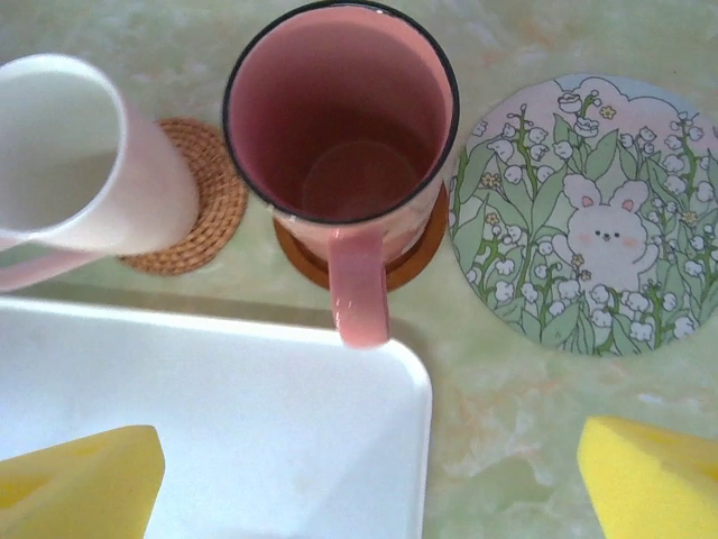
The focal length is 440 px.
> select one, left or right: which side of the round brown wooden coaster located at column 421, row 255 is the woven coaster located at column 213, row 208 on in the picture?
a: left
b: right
a
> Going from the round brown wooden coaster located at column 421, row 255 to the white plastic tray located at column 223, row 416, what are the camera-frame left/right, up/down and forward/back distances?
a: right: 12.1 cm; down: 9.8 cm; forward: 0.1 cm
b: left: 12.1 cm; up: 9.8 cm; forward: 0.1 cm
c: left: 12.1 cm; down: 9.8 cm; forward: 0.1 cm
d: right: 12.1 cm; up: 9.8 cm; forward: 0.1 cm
c
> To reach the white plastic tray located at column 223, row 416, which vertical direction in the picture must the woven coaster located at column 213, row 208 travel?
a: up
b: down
b
